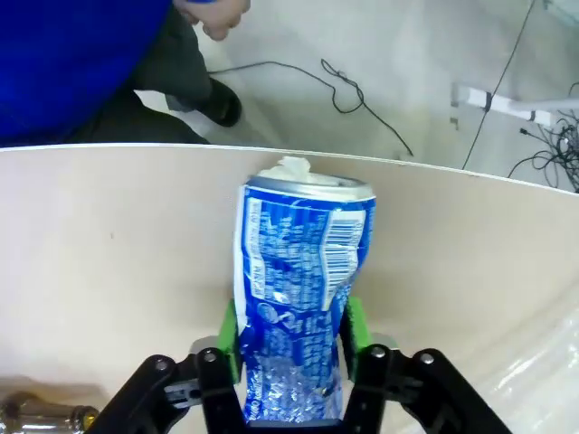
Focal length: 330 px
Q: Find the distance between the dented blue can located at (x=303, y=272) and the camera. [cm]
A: 11.1 centimeters
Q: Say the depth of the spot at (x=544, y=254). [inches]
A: 6.3 inches
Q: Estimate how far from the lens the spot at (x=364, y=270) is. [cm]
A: 16.3 centimeters
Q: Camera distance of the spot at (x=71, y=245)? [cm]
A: 15.9 centimeters
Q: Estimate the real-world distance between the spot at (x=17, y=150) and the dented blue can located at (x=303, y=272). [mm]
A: 186 millimeters
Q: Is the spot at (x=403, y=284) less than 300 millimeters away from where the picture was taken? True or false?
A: true
